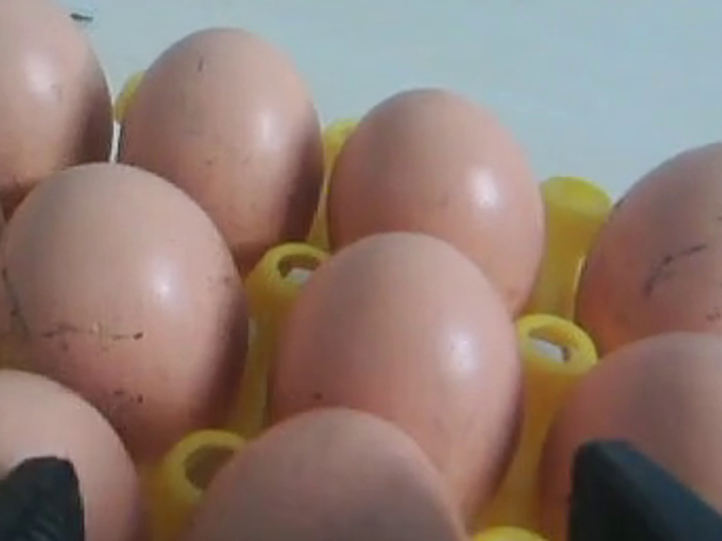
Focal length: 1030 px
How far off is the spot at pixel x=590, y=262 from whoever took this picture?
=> ~201 millimetres
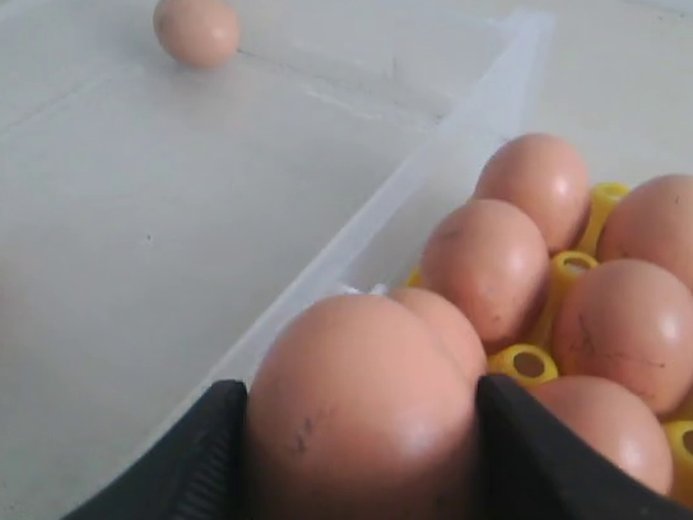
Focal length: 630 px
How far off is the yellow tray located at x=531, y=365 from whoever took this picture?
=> ~186 millimetres
